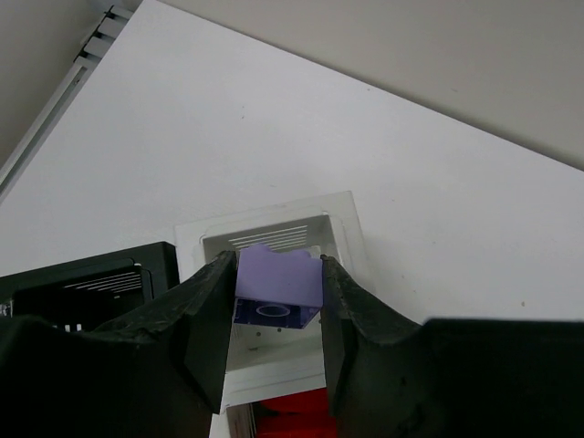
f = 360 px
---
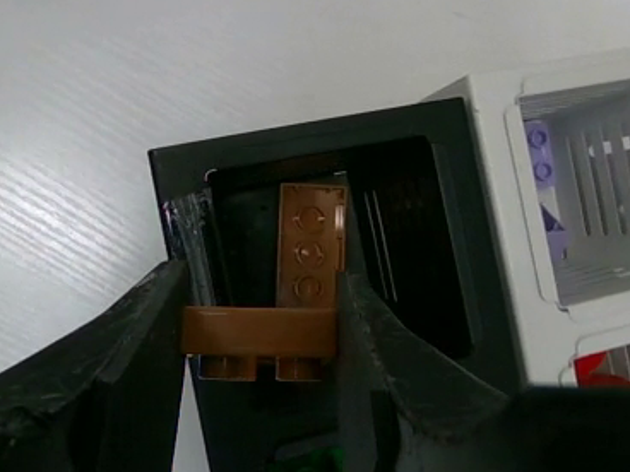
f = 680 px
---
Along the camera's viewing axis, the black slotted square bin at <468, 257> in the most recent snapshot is 229 millimeters out.
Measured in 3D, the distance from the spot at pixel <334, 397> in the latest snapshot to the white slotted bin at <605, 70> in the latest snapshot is 149 millimeters.
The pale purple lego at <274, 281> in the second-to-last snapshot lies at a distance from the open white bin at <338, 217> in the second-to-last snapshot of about 93 millimeters.
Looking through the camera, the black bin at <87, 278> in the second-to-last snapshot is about 210 millimeters away.
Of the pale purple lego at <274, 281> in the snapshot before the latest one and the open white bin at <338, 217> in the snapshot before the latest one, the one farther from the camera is the open white bin.
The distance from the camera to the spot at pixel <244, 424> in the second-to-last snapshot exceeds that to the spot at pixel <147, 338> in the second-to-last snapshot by 145 millimeters.
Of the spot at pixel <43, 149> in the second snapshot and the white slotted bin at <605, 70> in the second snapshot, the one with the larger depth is the spot at pixel <43, 149> in the second snapshot.
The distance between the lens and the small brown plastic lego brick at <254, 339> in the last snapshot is 137 millimeters.
